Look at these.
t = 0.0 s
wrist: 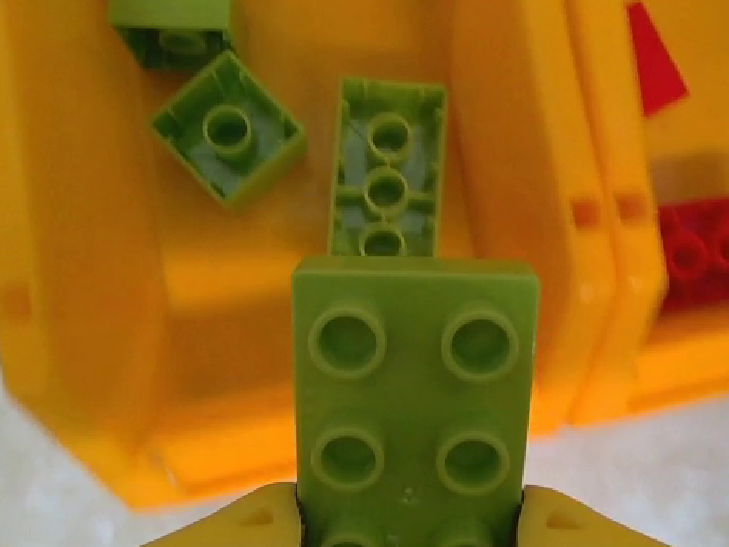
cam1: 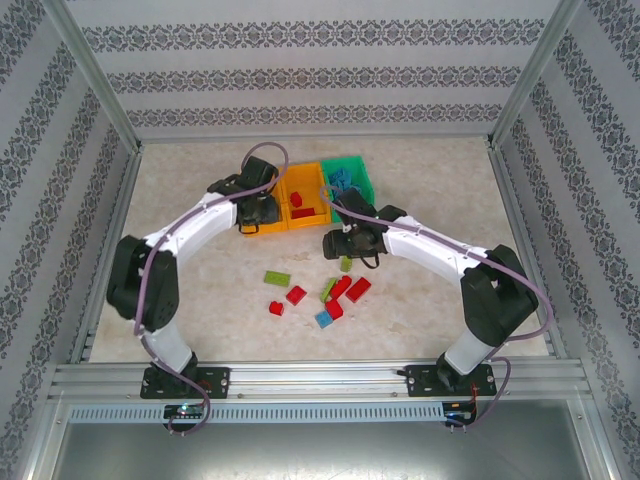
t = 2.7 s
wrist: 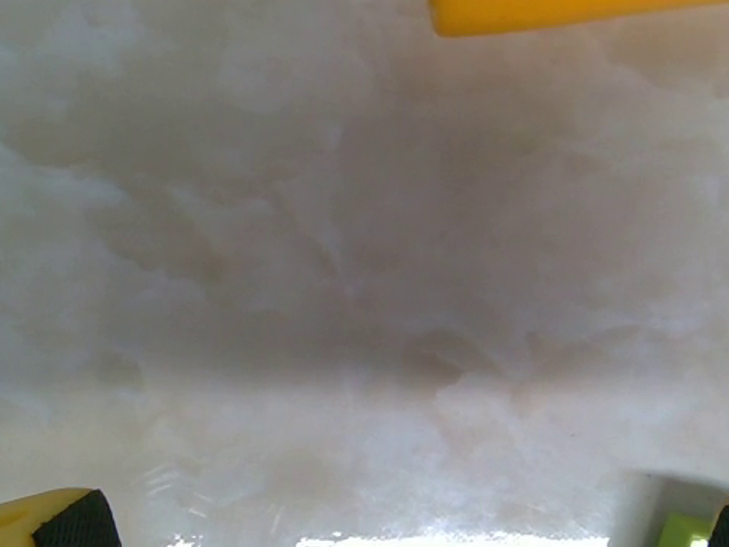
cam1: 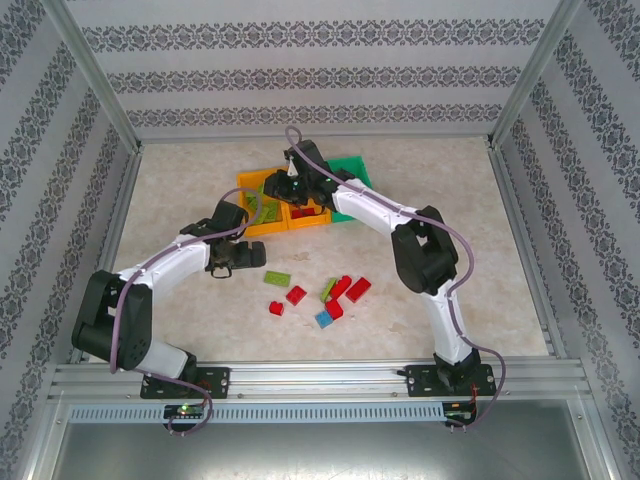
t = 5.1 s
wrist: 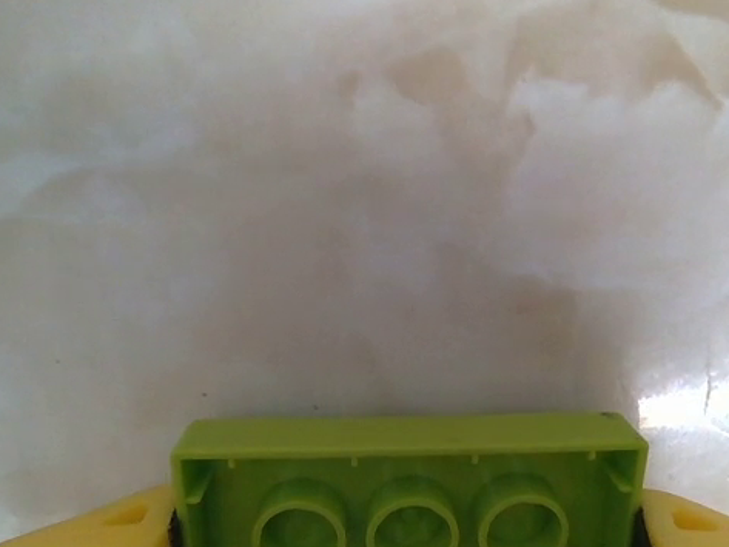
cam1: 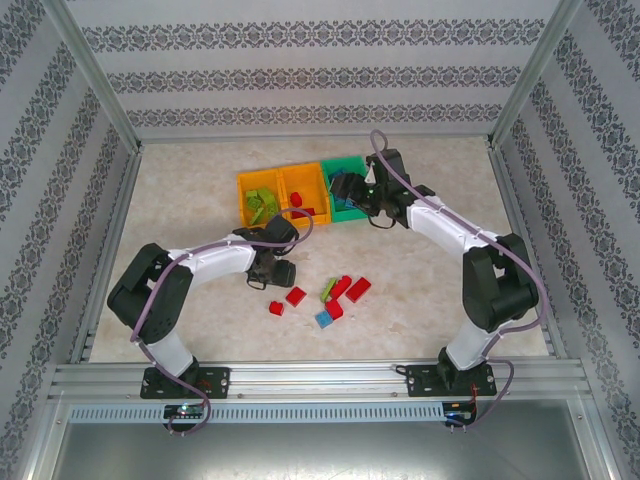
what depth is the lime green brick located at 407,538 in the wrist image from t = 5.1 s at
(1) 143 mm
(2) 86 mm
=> 2
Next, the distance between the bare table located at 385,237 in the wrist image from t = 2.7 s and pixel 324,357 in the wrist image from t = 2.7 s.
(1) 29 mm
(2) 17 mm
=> 1
